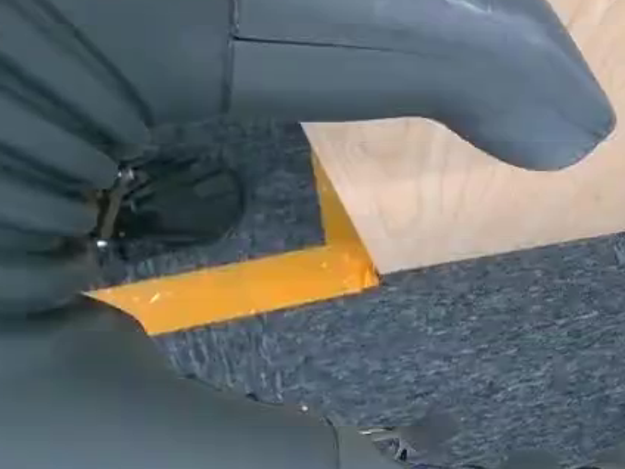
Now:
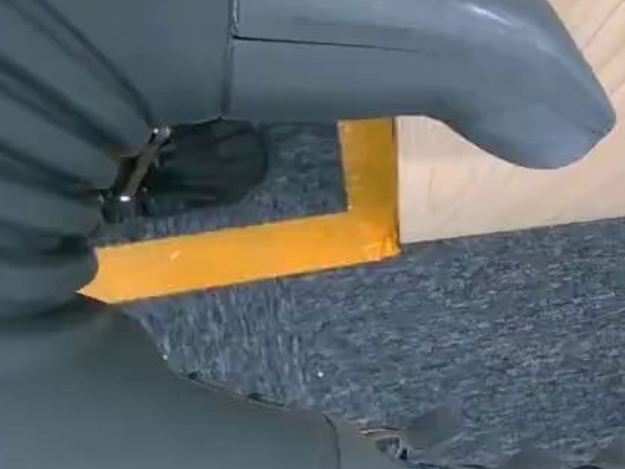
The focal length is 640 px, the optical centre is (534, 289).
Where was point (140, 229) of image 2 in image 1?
[120, 272]
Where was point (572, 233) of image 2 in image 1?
[551, 255]
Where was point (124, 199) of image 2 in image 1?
[101, 244]
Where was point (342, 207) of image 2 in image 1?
[320, 240]
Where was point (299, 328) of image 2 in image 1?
[281, 363]
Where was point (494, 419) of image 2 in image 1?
[483, 445]
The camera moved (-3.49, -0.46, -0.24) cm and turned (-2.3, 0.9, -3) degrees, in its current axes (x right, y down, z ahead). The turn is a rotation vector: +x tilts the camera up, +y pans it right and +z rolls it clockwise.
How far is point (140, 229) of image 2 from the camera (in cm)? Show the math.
Match in image 1: (120, 272)
Lens distortion: small
With the camera's turn undone = (120, 272) rotated by (2.3, -0.9, 3) degrees = (107, 224)
Shift in x = 107 - 140 = -33 px
Pixels from centre = 107 - 534 = -427 px
Depth = (focal length * move right - pixels from centre * move ahead) / shift = (640 * (-3.49) - (-427) * (-0.24)) / (-33) = (-2233.6 - 102.48) / (-33) = -2336.08 / (-33) = 70.8 cm
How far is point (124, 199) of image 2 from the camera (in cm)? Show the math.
Match in image 1: (101, 244)
Lens distortion: small
With the camera's turn undone = (101, 244) rotated by (2.3, -0.9, 3) degrees = (88, 194)
Shift in x = 88 - 124 = -36 px
Pixels from centre = 88 - 534 = -446 px
Depth = (focal length * move right - pixels from centre * move ahead) / shift = (640 * (-3.49) - (-446) * (-0.24)) / (-36) = (-2233.6 - 107.04) / (-36) = -2340.64 / (-36) = 65.0 cm
